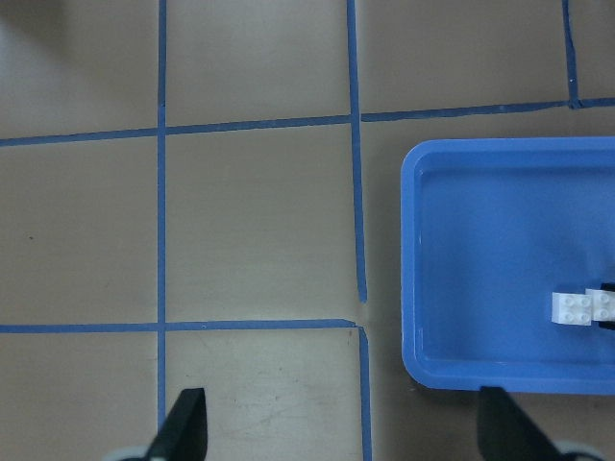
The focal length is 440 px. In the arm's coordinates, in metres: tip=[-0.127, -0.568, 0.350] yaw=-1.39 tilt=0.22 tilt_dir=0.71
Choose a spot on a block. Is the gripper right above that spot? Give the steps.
Block: pixel (571, 306)
Going straight down, the gripper lands at: (357, 308)
Error right in the image ≈ 0.223 m
Error up in the image ≈ 0.003 m
Image right, in the arm's axes = (cos(yaw), sin(yaw)) = (cos(-1.39), sin(-1.39)) = (0.180, -0.984)
Image up, in the arm's axes = (-sin(yaw), cos(yaw)) = (0.984, 0.180)
Move = error right · image right + error up · image up = 0.223 · (0.180, -0.984) + 0.003 · (0.984, 0.180) = (0.043, -0.219) m
Target = tip + move = (-0.127, -0.568) + (0.043, -0.219) = (-0.084, -0.787) m
Length of the move = √(0.043² + (-0.219)²) = 0.223 m
Lined up (within 0.02 m)? 0.223 ≥ 0.02, so no
